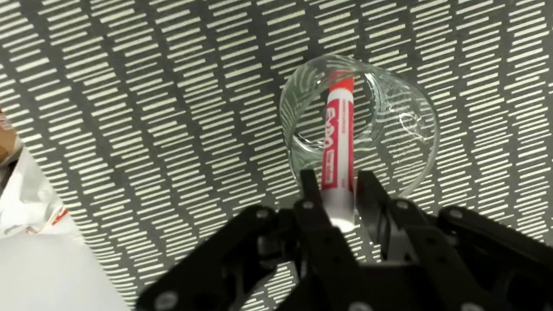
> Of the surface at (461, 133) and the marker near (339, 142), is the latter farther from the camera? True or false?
false
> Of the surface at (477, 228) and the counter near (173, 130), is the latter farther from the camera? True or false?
true
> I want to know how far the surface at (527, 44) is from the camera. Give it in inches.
9.5 in
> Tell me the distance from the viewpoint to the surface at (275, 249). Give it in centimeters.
10.2 cm
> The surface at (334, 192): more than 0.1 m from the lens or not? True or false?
true
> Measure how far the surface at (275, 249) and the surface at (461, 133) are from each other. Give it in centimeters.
22.7 cm
